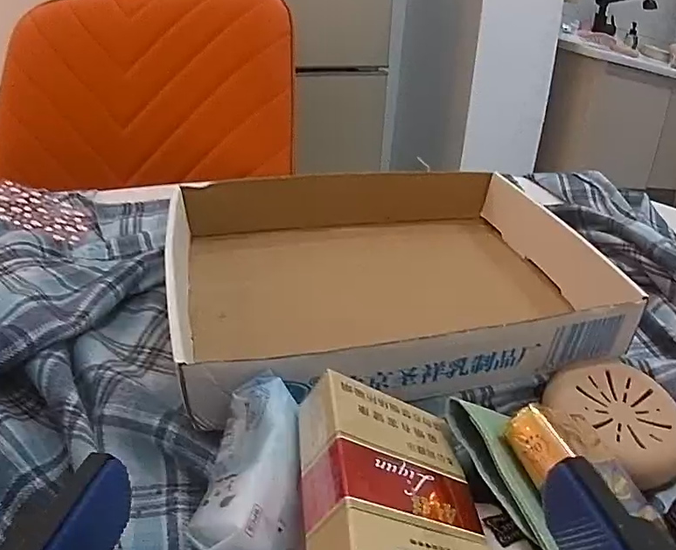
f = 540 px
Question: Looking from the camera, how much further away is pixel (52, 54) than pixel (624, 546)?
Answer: ~413 mm

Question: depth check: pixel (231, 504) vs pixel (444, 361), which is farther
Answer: pixel (444, 361)

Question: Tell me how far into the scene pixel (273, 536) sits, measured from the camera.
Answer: ~146 mm

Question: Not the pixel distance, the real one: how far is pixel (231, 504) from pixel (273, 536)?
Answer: ~16 mm

